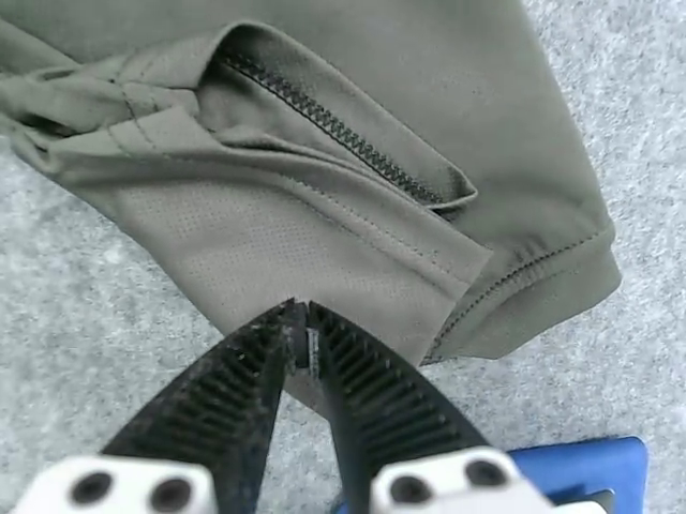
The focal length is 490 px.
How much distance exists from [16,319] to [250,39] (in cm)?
11.6

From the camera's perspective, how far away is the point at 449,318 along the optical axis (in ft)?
0.559

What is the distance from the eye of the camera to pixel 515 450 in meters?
0.216

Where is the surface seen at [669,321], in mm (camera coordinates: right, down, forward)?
(140, 30, 206)

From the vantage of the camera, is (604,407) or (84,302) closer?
(84,302)

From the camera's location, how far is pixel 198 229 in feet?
0.477

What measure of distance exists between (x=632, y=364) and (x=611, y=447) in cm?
3.7

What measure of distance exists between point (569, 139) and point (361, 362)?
4.05 inches

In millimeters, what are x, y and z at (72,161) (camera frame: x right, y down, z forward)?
(-72, -24, 133)

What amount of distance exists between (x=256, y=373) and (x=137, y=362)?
0.085 meters

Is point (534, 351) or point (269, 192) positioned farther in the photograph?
point (534, 351)

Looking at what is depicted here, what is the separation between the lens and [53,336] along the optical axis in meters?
0.163

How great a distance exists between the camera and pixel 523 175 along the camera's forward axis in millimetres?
158

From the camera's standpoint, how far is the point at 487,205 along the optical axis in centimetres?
16.2

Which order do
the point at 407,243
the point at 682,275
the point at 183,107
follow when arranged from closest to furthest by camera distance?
1. the point at 183,107
2. the point at 407,243
3. the point at 682,275

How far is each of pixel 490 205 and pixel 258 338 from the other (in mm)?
91

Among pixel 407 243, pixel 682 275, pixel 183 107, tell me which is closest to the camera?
pixel 183 107

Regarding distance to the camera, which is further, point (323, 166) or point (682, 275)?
point (682, 275)

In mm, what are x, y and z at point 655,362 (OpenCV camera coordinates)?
(139, 49, 213)

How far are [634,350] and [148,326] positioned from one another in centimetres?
19.6

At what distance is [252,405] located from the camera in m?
0.095

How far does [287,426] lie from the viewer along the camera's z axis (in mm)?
192

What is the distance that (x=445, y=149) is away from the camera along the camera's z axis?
154 millimetres
